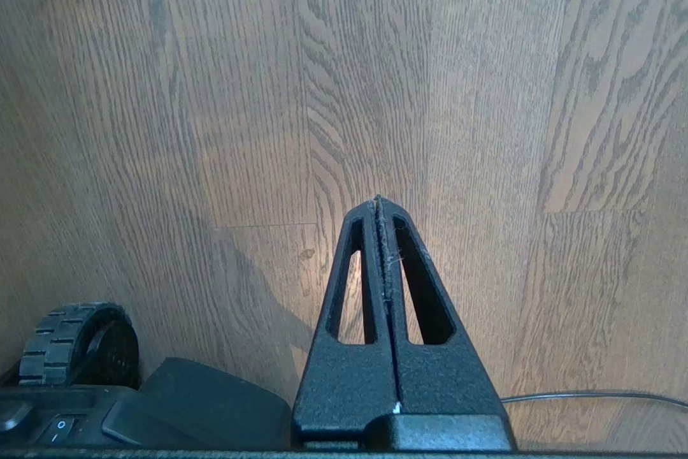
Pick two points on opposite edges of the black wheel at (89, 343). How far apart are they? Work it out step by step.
Physical span ~ 12.2 cm
Opposite edges: (27, 343), (137, 344)
Apparent span = sqrt((137 - 27)**2 + (344 - 343)**2) = 110 px
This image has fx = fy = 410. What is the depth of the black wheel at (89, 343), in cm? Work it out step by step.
Distance from the camera = focal length * physical span / apparent span = 410 * 12.2 / 110 = 45.5 cm
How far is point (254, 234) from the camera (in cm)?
48.6
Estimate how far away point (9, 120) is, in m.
0.44
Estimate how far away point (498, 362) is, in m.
0.55
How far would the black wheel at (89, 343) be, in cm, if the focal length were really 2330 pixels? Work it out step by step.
Distance from the camera = focal length * physical span / apparent span = 2330 * 12.2 / 110 = 258.4 cm
